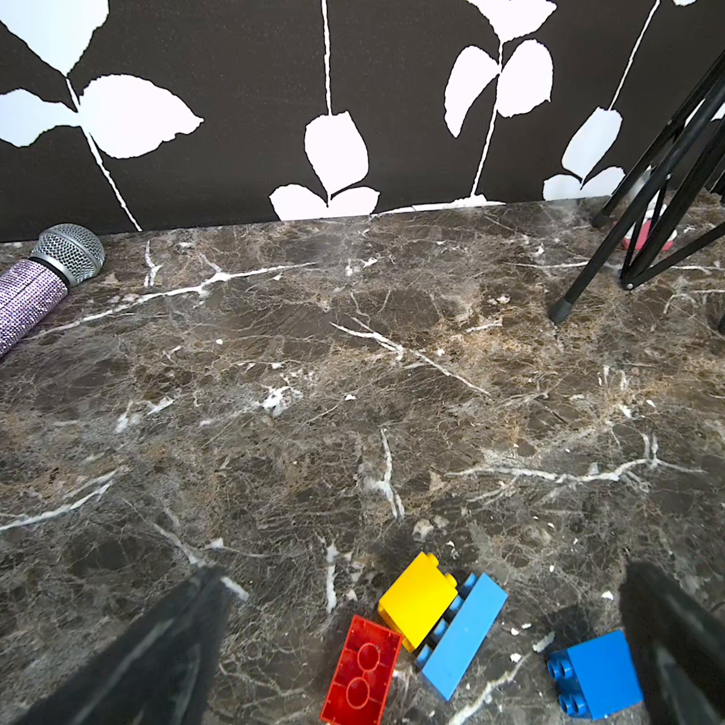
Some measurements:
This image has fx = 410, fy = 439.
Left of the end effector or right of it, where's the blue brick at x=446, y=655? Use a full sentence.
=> Relative to the gripper, the blue brick at x=446, y=655 is on the right.
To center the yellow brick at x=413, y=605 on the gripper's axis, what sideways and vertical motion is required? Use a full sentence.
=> Aligning the claw with the yellow brick at x=413, y=605 in the tool frame takes 0.2 cm left and 14.9 cm down.
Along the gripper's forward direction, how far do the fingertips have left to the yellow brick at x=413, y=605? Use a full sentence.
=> Projected onto the approach axis, the distance from the fingertips to the yellow brick at x=413, y=605 comes to 9.1 cm.
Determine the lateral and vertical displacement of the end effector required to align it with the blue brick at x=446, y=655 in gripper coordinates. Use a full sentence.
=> Aligning the claw with the blue brick at x=446, y=655 in the end effector's frame takes 1.6 cm right and 16.0 cm down.
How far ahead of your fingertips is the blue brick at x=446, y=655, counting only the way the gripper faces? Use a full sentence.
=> The fingertips would come level with the blue brick at x=446, y=655 after a forward move of 7.1 cm.
